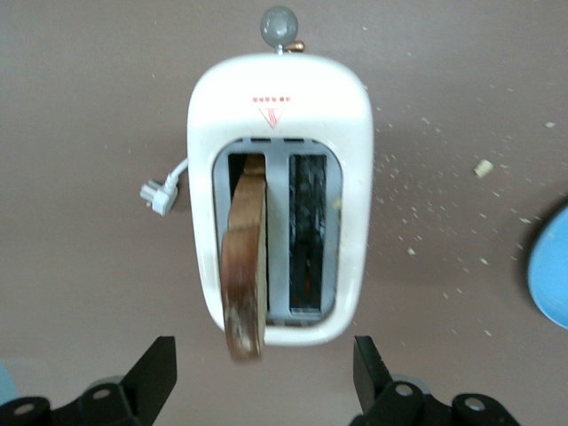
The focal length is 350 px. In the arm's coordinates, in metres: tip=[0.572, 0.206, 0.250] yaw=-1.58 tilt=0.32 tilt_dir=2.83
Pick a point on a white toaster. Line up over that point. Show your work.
White toaster: pixel (355, 133)
Where the gripper would land: (286, 247)
Gap right in the image ~ 0.046 m
Gap up in the image ~ 0.084 m
Image right, in the arm's axes = (cos(yaw), sin(yaw)) = (cos(-1.58), sin(-1.58)) = (-0.009, -1.000)
Image up, in the arm's axes = (-sin(yaw), cos(yaw)) = (1.000, -0.009)
Move = gap right * image right + gap up * image up = 0.046 * (-0.009, -1.000) + 0.084 * (1.000, -0.009) = (0.084, -0.047) m
Goal = tip + move = (0.572, 0.206) + (0.084, -0.047) = (0.656, 0.159) m
Length of the move = sqrt(0.084**2 + (-0.047)**2) = 0.096 m
Lined up already (within 0.02 m)? 0.096 >= 0.02, so no
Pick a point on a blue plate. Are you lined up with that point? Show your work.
Blue plate: pixel (550, 276)
Where the gripper would land: (286, 247)
Gap right in the image ~ 0.301 m
Gap up in the image ~ -0.106 m
Image right, in the arm's axes = (cos(yaw), sin(yaw)) = (cos(-1.58), sin(-1.58)) = (-0.009, -1.000)
Image up, in the arm's axes = (-sin(yaw), cos(yaw)) = (1.000, -0.009)
Move = gap right * image right + gap up * image up = 0.301 * (-0.009, -1.000) + (-0.106) * (1.000, -0.009) = (-0.109, -0.300) m
Goal = tip + move = (0.572, 0.206) + (-0.109, -0.300) = (0.463, -0.094) m
Length of the move = sqrt((-0.109)**2 + (-0.300)**2) = 0.319 m
Lined up (within 0.02 m)? 0.319 >= 0.02, so no
